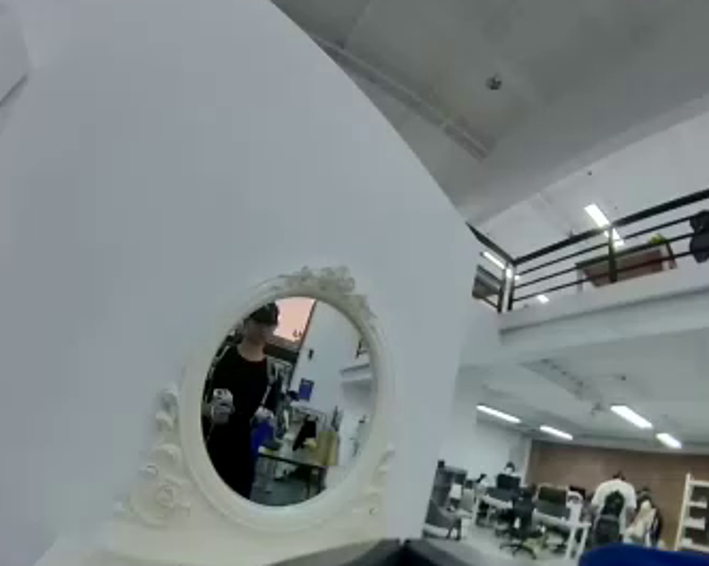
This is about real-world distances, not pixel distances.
The spot at (x=359, y=285) and the spot at (x=131, y=137) are 77.2 centimeters apart.
The distance between the lens and the spot at (x=359, y=285) is 91.2 centimeters.
The distance separating the spot at (x=400, y=312) and the spot at (x=408, y=182) is roughly 51.2 centimeters.
The photo places the spot at (x=289, y=272) at a depth of 85.8 centimeters.
